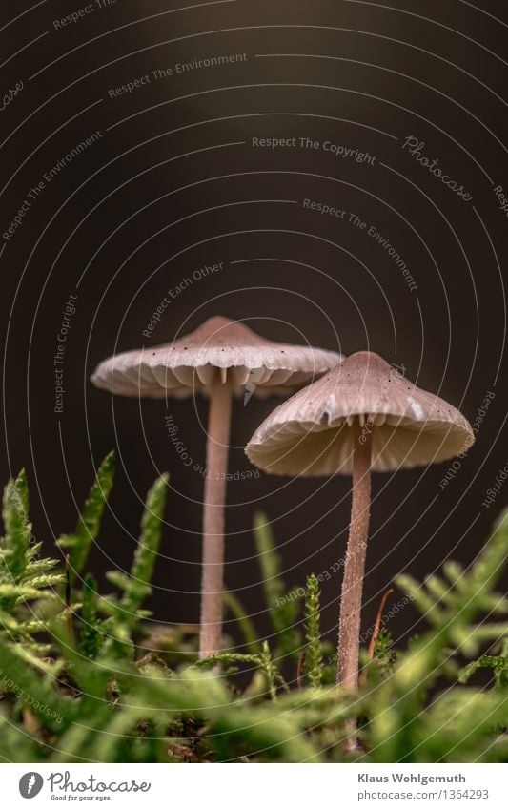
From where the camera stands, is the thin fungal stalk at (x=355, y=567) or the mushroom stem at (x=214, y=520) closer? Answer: The thin fungal stalk is nearer the lens.
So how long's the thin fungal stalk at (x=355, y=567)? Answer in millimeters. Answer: About 40 millimetres.
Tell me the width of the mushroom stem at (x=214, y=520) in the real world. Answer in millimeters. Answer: 3 millimetres, roughly.
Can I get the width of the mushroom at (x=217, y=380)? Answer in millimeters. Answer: It's about 37 millimetres across.
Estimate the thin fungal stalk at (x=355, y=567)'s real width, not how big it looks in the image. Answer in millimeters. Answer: About 2 millimetres.
